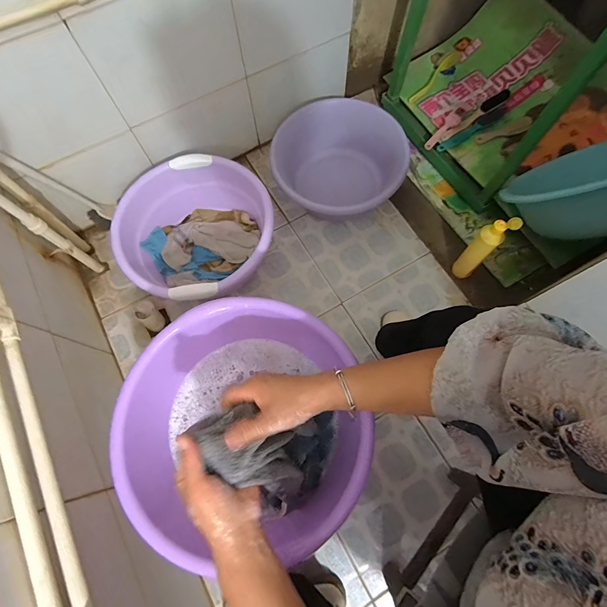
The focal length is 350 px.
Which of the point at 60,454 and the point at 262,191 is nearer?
the point at 60,454

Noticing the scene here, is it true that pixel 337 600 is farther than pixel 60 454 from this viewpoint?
Yes

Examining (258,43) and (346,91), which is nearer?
(258,43)

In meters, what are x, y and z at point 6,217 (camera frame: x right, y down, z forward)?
(-0.635, -0.184, 0.741)

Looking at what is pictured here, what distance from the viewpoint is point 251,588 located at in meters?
0.320

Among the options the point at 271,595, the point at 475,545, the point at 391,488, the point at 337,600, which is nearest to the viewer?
the point at 271,595

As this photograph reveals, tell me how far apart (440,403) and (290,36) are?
3.186 feet

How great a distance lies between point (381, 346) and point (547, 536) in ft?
1.714

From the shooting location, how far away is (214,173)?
94.5 cm

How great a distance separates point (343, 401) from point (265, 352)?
26.7cm

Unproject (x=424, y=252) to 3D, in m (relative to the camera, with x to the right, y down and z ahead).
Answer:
(0.338, -0.141, 0.965)

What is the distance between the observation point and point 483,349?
0.348m

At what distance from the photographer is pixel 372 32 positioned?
0.987 metres

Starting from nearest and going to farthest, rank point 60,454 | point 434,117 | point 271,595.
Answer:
point 271,595 < point 60,454 < point 434,117

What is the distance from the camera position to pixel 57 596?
40.3 centimetres

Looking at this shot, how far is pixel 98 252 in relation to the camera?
1023 mm

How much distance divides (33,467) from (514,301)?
1.045 m

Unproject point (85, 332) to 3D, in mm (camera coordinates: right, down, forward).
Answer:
(-539, 71, 857)

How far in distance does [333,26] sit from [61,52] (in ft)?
2.132

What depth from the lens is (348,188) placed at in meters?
1.118

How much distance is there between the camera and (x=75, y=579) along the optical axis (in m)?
0.431

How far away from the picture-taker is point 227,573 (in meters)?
0.324

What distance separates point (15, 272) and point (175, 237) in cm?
37.3
